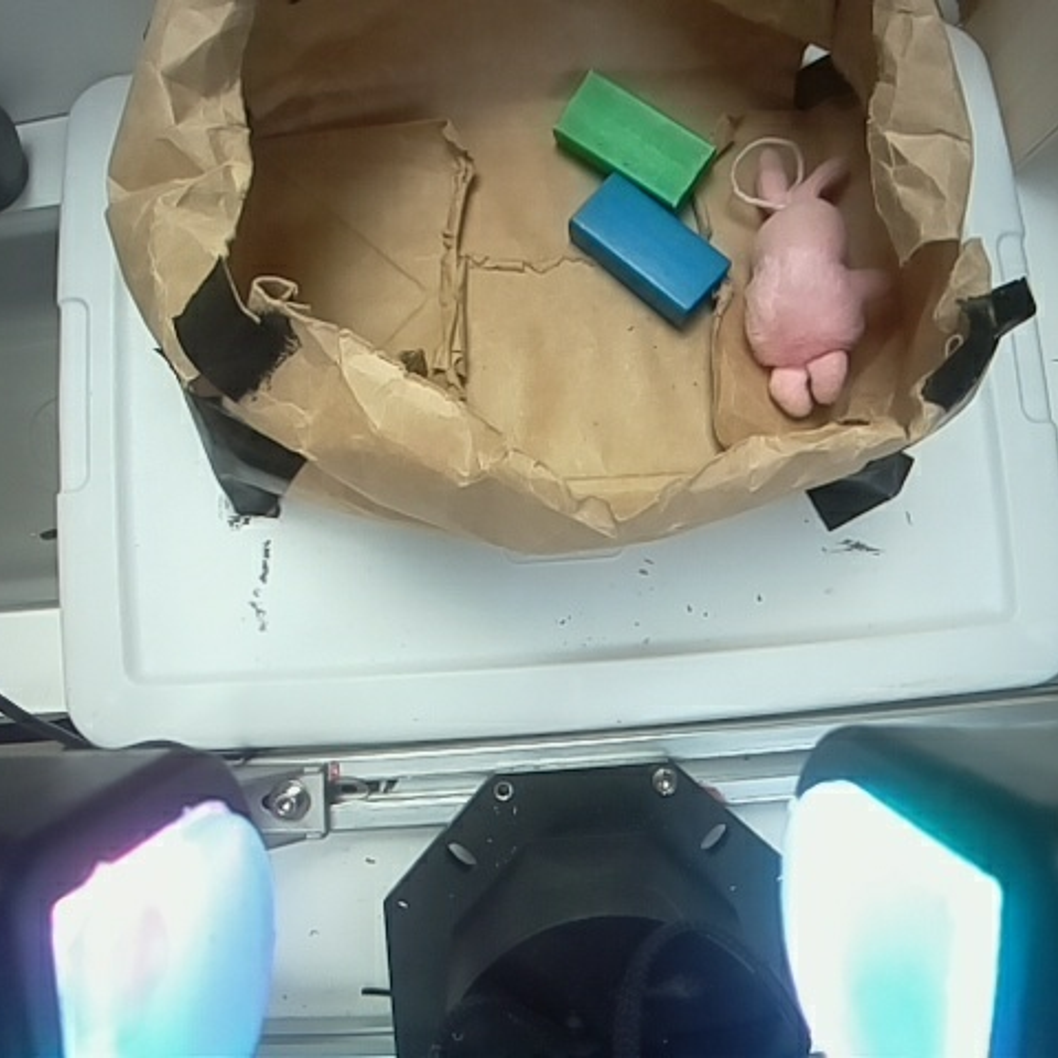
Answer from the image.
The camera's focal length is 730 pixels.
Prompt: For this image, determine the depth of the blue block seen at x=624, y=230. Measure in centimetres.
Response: About 28.7 cm.

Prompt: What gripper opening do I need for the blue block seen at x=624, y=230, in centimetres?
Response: About 3.3 cm.

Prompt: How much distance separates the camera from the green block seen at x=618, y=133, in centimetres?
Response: About 28.9 cm.

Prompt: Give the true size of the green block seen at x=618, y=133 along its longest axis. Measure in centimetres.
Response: About 6.1 cm.

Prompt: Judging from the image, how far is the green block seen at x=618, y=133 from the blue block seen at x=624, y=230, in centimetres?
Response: About 4.1 cm.

